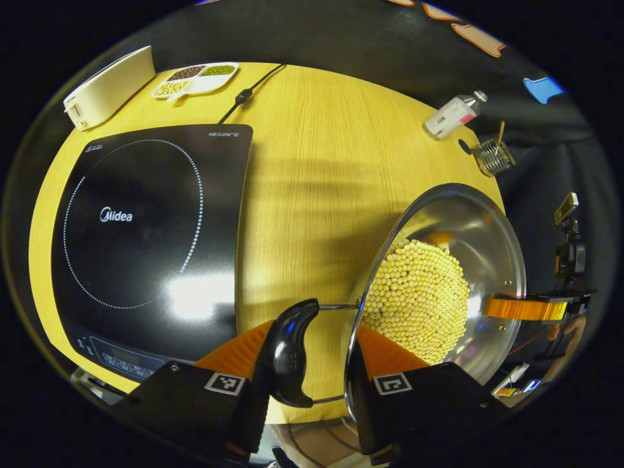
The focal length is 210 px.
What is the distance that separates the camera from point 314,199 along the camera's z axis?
256mm

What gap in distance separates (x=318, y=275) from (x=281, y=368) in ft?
0.491

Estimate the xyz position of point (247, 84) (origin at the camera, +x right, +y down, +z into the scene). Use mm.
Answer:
(-119, -319, 278)

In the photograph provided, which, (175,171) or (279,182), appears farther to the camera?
(279,182)

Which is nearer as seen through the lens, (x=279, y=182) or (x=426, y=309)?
(x=426, y=309)

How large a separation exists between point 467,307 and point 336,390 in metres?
0.217

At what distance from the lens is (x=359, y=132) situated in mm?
313

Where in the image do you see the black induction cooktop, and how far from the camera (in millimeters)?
[148,240], 148 millimeters

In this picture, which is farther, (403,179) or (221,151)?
(403,179)

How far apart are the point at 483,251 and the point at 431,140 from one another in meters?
0.327

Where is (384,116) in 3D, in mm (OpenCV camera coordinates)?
(150, -279, 348)

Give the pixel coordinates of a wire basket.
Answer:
(493,156)

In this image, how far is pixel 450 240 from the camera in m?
0.211

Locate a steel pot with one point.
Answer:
(480, 227)

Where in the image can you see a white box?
(109, 84)

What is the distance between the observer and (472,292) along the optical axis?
21.1 cm

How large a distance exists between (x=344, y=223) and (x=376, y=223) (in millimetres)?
47

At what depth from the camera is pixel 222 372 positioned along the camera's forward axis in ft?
0.226

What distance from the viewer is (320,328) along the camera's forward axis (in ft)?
0.713

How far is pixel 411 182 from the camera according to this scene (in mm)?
311

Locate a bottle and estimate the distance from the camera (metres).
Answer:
(454, 114), 0.285 metres

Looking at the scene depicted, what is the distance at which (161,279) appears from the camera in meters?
0.145
